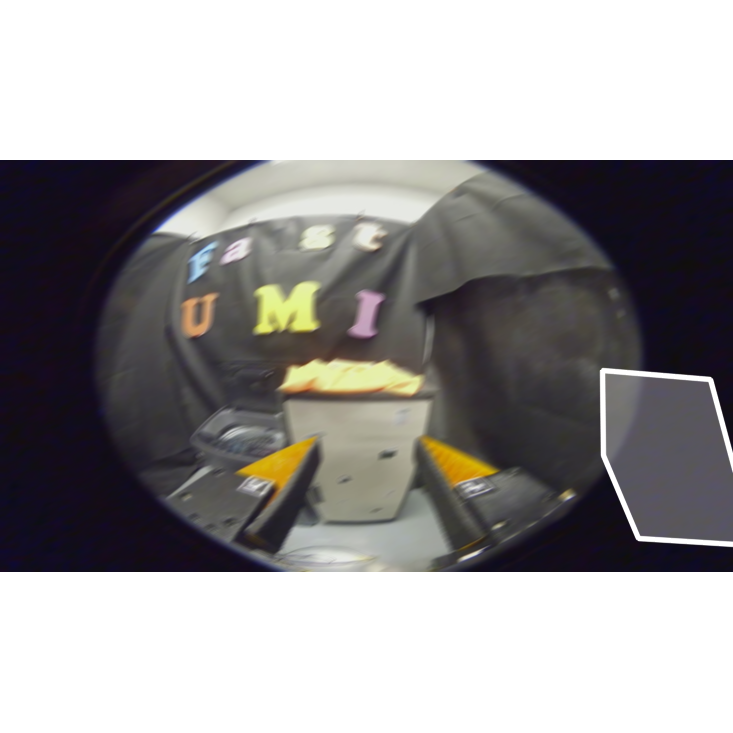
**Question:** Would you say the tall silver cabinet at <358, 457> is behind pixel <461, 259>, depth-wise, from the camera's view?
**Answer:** no

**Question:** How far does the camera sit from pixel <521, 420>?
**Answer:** 42.9 cm

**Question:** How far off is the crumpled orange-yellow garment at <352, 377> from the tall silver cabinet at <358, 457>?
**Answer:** 24.5 cm

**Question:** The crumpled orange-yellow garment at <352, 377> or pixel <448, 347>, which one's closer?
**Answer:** the crumpled orange-yellow garment at <352, 377>

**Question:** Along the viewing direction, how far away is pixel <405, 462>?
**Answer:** 45.8 cm

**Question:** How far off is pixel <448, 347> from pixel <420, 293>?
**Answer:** 36.5 cm

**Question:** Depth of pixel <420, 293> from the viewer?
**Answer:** 89.2 cm

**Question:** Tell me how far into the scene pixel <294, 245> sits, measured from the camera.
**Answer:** 78.1 cm

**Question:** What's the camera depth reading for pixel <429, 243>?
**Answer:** 73.5 cm

